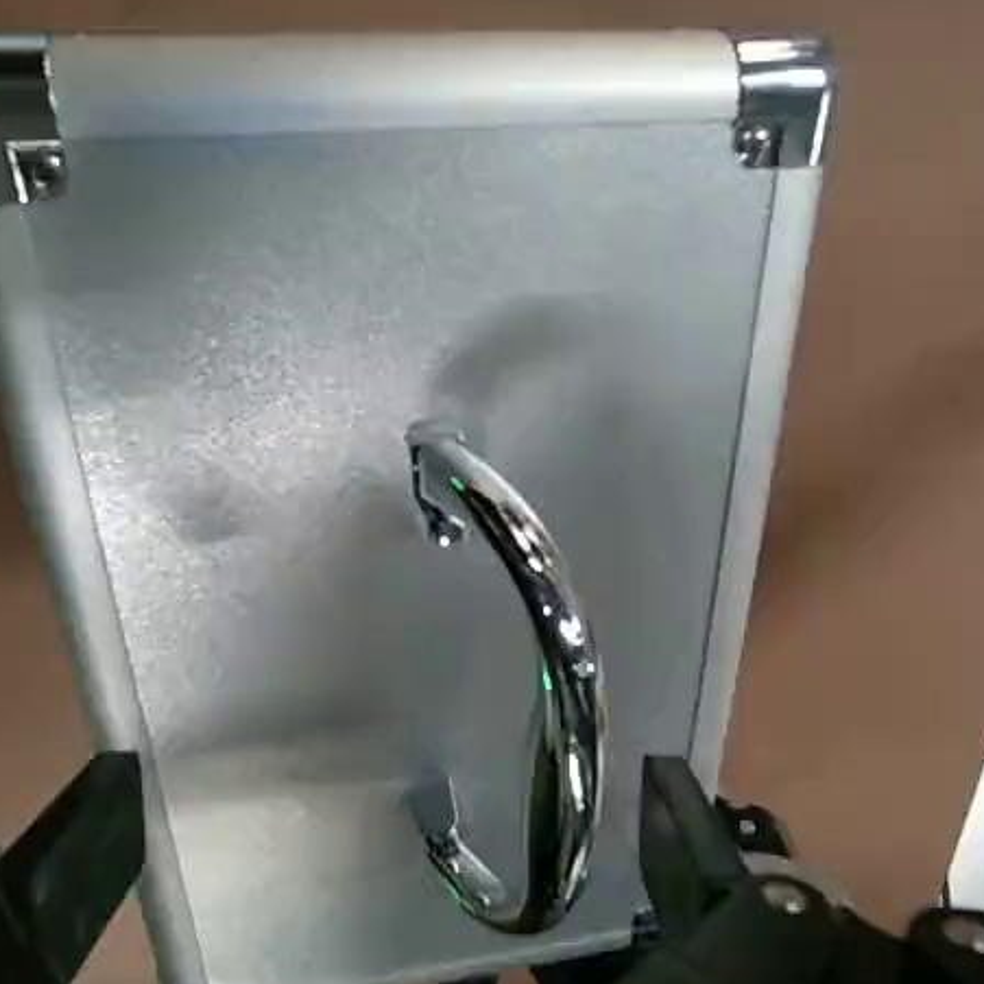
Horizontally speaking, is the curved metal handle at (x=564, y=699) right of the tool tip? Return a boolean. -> true
